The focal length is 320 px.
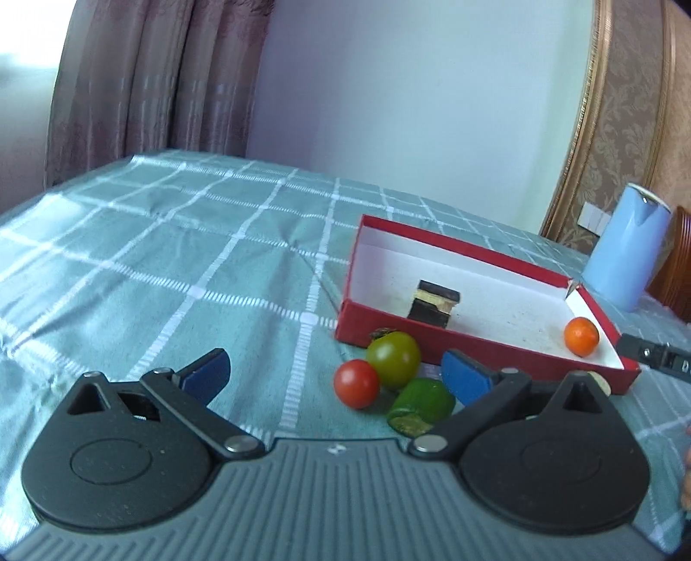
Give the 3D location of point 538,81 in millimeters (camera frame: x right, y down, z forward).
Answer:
(723, -687, 827)

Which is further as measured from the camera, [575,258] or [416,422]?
[575,258]

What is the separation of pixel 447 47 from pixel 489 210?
0.632 m

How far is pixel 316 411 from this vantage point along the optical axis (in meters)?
0.164

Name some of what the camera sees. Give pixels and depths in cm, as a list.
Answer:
- box (475, 345): 20.5 cm
- red tomato (356, 382): 16.6 cm
- green tomato (394, 358): 18.1 cm

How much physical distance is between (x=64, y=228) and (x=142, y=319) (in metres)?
0.189

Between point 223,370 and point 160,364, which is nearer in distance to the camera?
point 223,370

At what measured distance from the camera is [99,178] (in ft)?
1.271

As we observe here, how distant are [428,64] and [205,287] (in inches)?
44.05

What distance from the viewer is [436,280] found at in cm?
33.2

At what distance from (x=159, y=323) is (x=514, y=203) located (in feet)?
3.913

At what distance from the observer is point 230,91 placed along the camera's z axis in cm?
104.8

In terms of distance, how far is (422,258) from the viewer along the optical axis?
0.373m

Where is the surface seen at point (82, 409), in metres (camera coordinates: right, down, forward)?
(-0.074, 0.039, 0.065)

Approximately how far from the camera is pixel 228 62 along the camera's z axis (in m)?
0.957

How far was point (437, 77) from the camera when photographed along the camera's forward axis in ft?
3.116

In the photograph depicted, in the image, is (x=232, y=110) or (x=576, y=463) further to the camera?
(x=232, y=110)

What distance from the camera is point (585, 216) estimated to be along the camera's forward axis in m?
0.872
